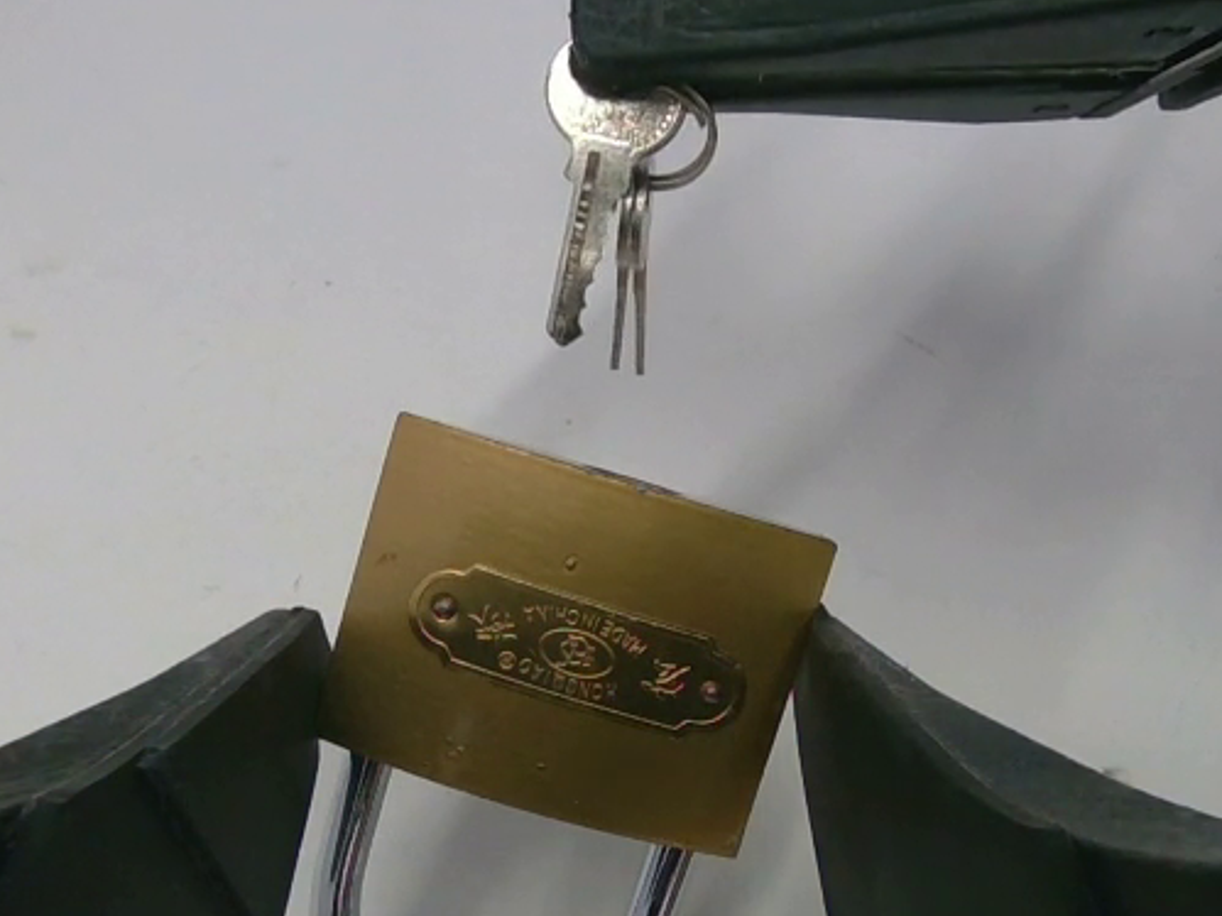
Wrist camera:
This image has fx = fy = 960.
If you swept your eyes down from the top edge of the picture, which of the brass padlock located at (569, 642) or the silver key located at (613, 133) would you come to first? -> The silver key
Scrolling through this picture from its lower end, which of the brass padlock or the silver key located at (613, 133) do you come across first? -> The brass padlock
